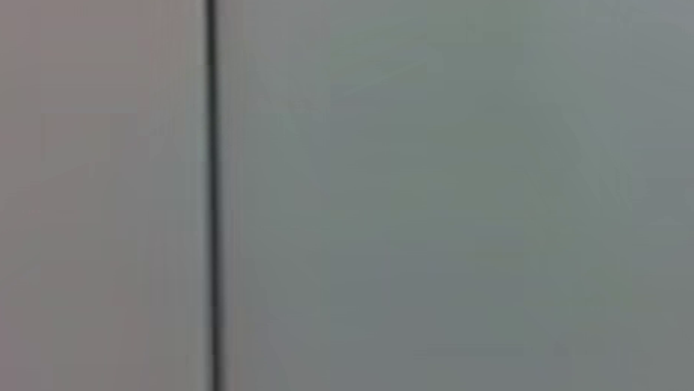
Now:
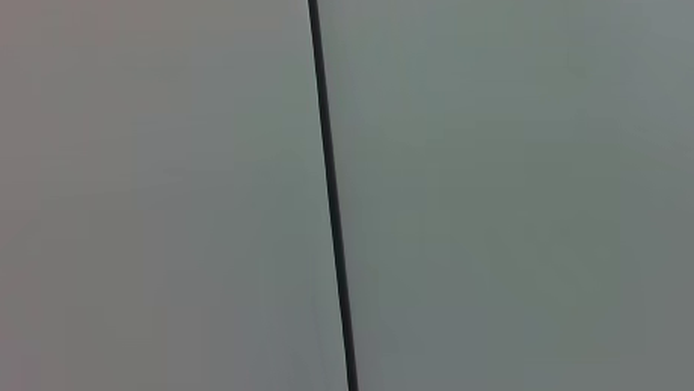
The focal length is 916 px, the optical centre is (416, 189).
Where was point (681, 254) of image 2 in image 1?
[595, 386]
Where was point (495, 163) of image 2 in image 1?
[405, 264]
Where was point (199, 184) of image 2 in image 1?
[34, 264]
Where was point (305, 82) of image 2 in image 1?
[188, 143]
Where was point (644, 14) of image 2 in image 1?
[589, 107]
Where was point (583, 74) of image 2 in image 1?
[514, 169]
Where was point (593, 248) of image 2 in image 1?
[502, 373]
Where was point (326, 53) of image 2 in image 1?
[218, 109]
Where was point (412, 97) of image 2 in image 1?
[317, 175]
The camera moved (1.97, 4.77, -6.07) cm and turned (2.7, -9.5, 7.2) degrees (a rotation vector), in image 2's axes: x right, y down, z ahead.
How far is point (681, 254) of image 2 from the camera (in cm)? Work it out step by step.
In image 1: (595, 386)
Lens distortion: small
With the camera's turn undone = (595, 386) rotated by (-2.7, 9.5, -7.2) degrees = (790, 407)
Shift in y = 407 - 254 = 153 px
Pixels from centre = 407 - 189 = 218 px
Depth = (focal length * move down - pixels from centre * move ahead) / shift = (916 * 4.77 - 218 * (-6.07)) / 153 = (4369.32 - (-1323.26)) / 153 = 5692.58 / 153 = 37.2 cm
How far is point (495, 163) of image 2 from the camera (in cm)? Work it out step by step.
In image 1: (405, 264)
Lens distortion: small
With the camera's turn undone = (405, 264) rotated by (-2.7, 9.5, -7.2) degrees = (570, 300)
Shift in y = 300 - 163 = 137 px
Pixels from centre = 300 - 189 = 111 px
Depth = (focal length * move down - pixels from centre * move ahead) / shift = (916 * 4.77 - 111 * (-6.07)) / 137 = (4369.32 - (-673.77)) / 137 = 5043.09 / 137 = 36.8 cm
